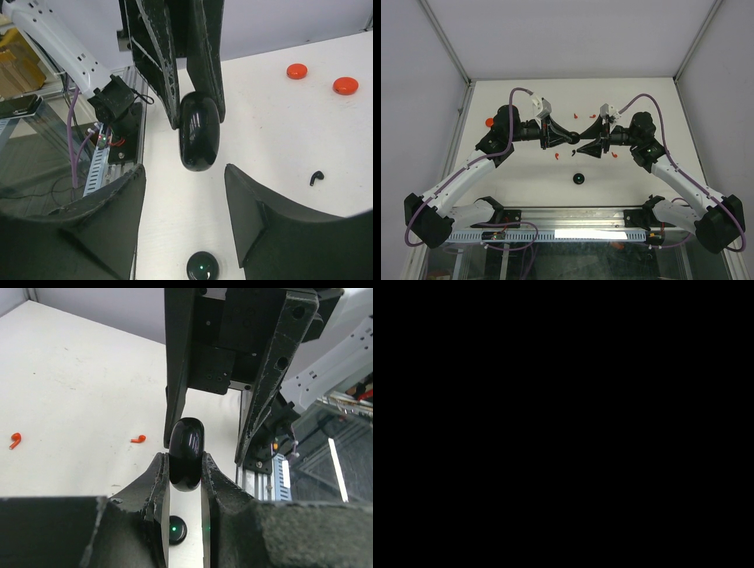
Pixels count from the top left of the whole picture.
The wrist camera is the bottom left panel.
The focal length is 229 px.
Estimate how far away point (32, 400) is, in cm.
49.0
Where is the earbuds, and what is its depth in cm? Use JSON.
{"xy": [139, 439], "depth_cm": 49.2}
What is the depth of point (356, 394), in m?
0.82
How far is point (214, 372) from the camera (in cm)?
21.0
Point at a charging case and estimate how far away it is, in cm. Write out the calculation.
Position in the image: (186, 454)
Edge pixels: (183, 491), (188, 417)
Size in pixels = sqrt((188 - 183)**2 + (491 - 417)**2) = 74 px
Real size ~ 4.6 cm
Depth = focal length * real size / size in pixels = 229 * 4.6 / 74 = 14.2 cm
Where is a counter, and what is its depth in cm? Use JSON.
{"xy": [76, 387], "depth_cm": 53.9}
